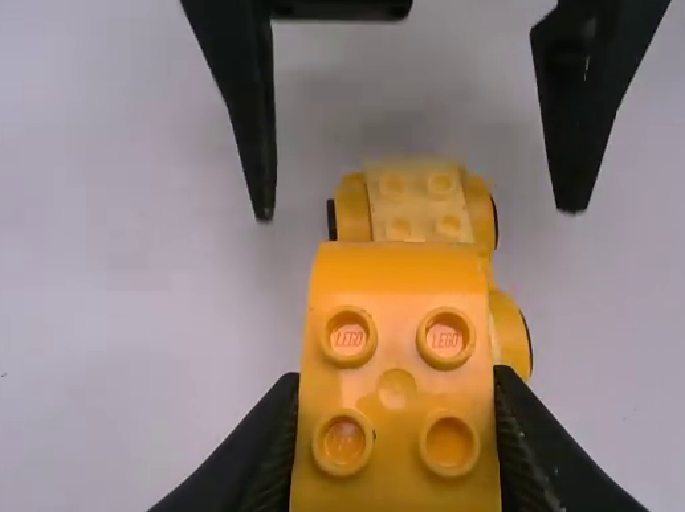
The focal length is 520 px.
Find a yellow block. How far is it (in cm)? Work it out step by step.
Pixel: (396, 449)
Edges: (301, 383), (492, 383)
Size in the image = 492 - 301 = 191 px
Physical size ≈ 3.0 cm
Depth = focal length · physical size / size in the image = 520 · 3.0 / 191 = 8.2 cm
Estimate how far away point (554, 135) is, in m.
0.18
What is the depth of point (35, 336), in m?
0.18
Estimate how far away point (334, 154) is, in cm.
22.9
